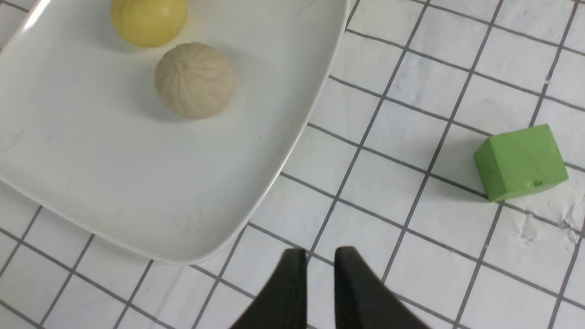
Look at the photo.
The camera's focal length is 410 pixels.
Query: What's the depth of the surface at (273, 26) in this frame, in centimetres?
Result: About 30.6 cm.
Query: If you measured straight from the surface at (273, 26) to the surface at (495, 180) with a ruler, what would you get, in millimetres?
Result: My estimate is 186 mm.
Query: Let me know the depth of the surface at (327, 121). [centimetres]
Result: Its depth is about 29.0 cm.
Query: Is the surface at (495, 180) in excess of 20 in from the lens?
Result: Nope.
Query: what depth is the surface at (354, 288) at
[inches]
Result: The depth is 3.6 in.
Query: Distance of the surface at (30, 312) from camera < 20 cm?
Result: Nope.
